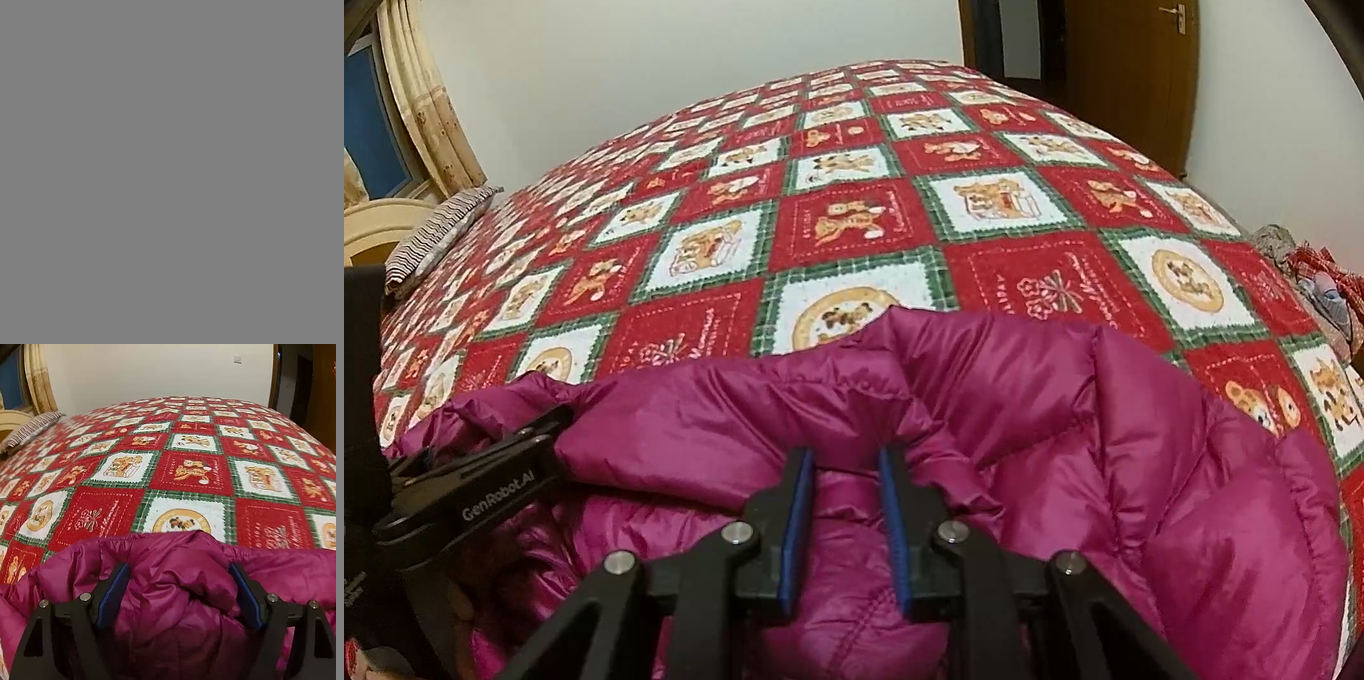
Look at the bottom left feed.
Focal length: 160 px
Relative to the camera, the magenta puffer jacket near (177, 592) sits at a depth of 0.081 metres.
The nearer to the camera, of point (171, 390) and point (163, 478), is point (163, 478).
Point (130, 635) is at a depth of 0.069 metres.
The vector from point (295, 597) to the magenta puffer jacket near (177, 592) has a length of 0.082 metres.
Point (163, 601) lies at roughly 0.078 metres from the camera.
Between point (101, 396) and point (96, 592), the more distant from the lens is point (101, 396).
